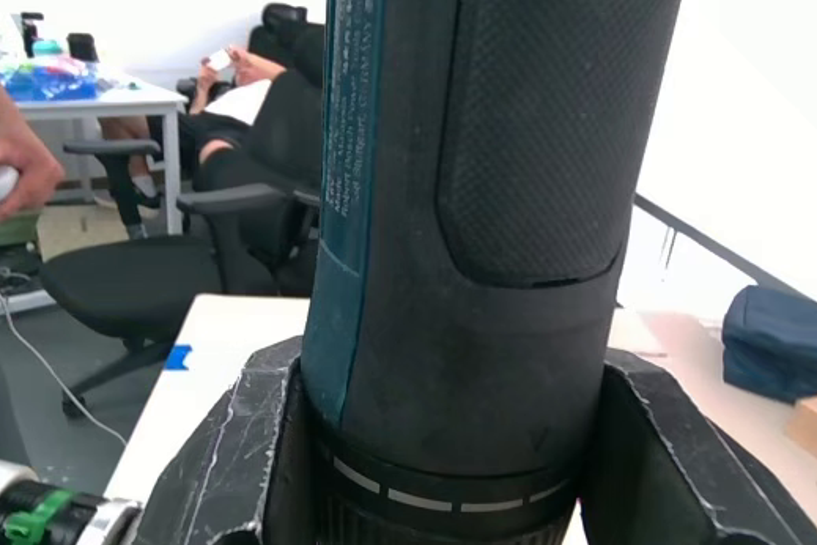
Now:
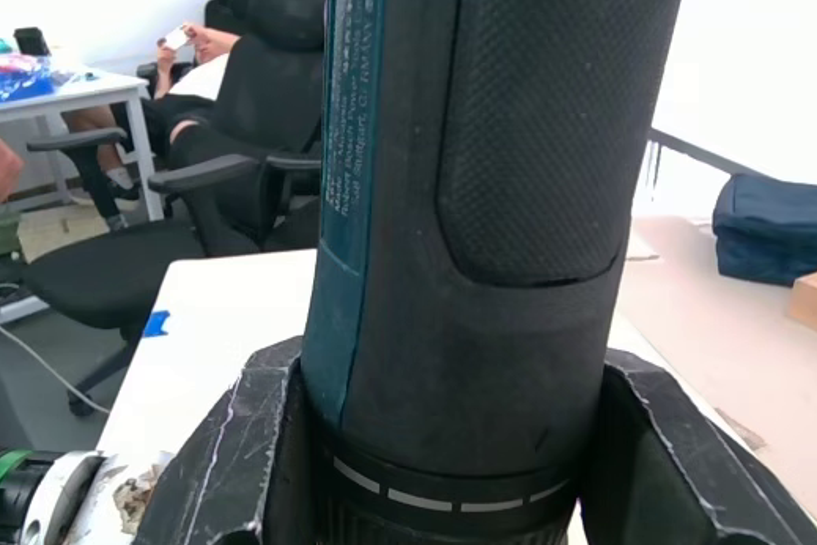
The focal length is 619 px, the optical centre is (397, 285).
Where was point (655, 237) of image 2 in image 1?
[665, 333]
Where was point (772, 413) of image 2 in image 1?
hidden
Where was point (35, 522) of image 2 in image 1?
out of view
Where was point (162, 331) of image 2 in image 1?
[184, 366]
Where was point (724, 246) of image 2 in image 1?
[731, 356]
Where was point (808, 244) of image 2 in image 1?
[812, 368]
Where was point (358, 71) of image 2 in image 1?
on the gripper
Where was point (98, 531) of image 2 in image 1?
out of view
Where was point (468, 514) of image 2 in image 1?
on the gripper
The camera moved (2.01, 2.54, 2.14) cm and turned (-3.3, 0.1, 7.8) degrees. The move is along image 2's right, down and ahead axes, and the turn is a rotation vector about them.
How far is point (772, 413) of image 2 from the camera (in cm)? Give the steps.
In image 1: hidden, so can't triangulate
Depth by eye ≈ 38.9 cm
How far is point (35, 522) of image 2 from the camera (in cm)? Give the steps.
In image 1: out of view, so can't triangulate
Depth by eye ≈ 22.0 cm
